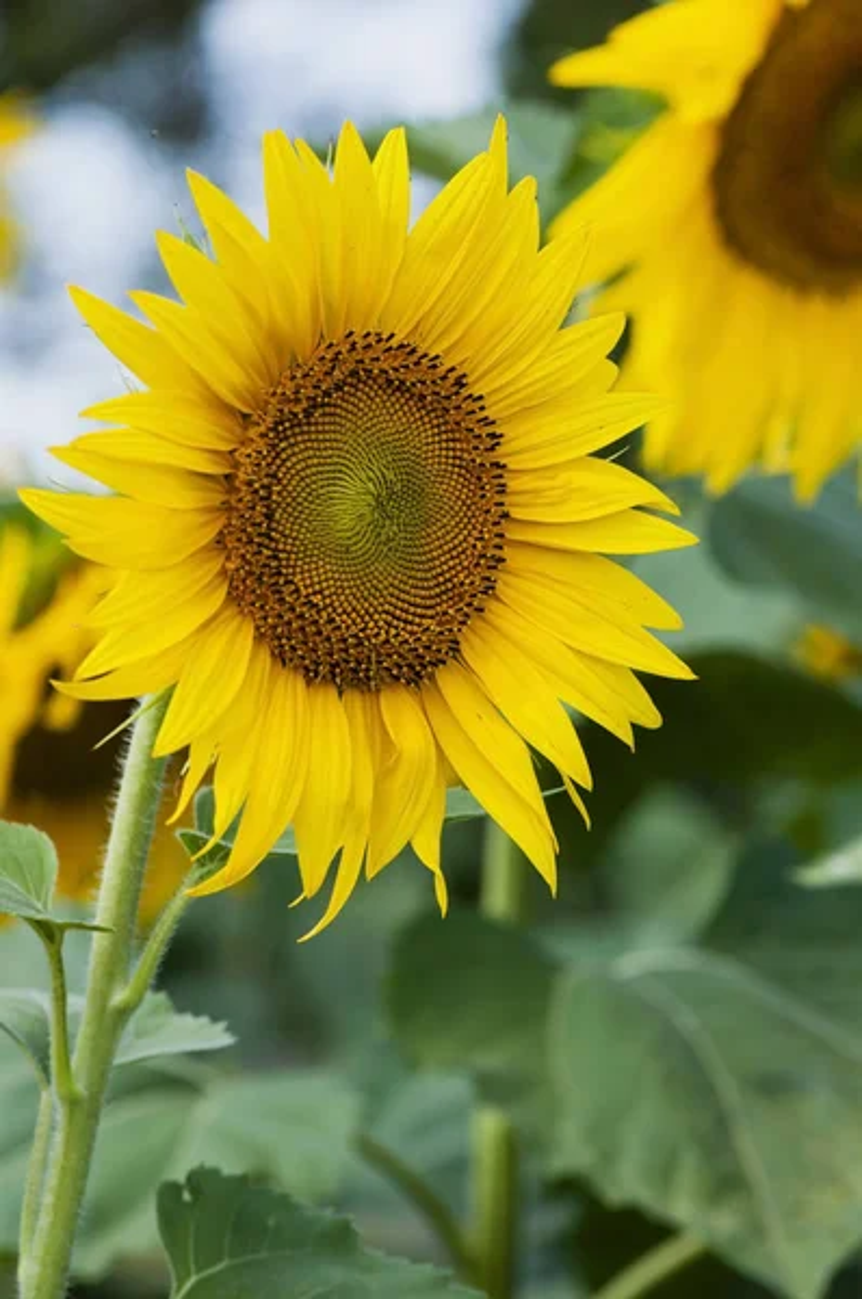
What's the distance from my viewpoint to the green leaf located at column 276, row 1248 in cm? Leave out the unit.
72.7
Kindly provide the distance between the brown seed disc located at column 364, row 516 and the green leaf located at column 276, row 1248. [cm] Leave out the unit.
20.2
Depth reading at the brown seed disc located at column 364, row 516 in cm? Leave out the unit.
75.7
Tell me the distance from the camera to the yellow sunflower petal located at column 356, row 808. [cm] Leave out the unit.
73.1
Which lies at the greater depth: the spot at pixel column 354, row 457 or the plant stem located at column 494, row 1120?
plant stem located at column 494, row 1120
